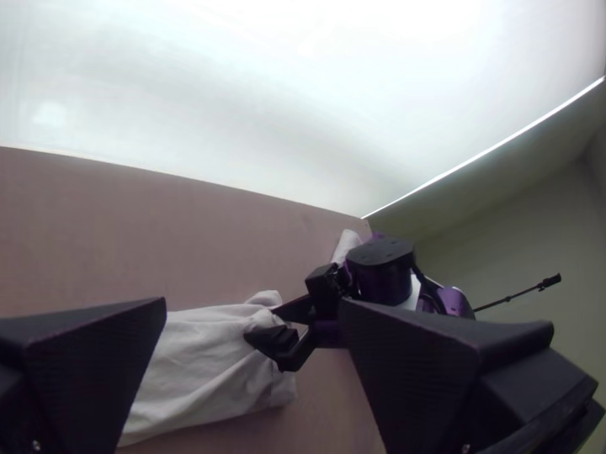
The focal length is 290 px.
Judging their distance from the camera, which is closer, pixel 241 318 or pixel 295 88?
pixel 241 318

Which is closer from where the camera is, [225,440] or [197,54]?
[225,440]

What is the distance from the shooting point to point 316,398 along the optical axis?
478mm

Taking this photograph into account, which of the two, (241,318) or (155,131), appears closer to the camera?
(241,318)

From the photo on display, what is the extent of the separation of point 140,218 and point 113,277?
0.10m

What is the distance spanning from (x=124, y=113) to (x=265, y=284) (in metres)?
0.41

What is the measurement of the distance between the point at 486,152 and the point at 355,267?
3.300 ft

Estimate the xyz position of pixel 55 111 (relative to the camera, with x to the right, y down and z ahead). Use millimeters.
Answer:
(-419, -212, 340)

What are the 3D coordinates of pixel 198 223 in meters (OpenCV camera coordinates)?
(-0.168, -0.006, 0.446)

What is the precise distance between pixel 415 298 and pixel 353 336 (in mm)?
204

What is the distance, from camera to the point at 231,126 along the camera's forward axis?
560 millimetres

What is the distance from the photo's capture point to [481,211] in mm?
1686

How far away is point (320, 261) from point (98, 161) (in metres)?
0.48

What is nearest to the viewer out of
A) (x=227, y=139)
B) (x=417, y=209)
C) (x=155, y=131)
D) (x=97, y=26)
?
(x=97, y=26)

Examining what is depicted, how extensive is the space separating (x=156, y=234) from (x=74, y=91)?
0.29m

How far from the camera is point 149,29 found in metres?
0.31

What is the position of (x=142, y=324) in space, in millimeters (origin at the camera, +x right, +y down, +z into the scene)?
(-50, 31, 78)

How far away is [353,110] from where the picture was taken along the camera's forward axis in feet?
2.05

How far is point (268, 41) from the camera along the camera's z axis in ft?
1.33

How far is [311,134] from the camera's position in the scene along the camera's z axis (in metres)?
0.67

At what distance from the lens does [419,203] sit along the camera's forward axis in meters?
1.30

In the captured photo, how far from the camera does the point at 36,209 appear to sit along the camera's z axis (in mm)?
253

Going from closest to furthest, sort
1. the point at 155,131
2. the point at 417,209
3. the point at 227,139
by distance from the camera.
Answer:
the point at 155,131 < the point at 227,139 < the point at 417,209
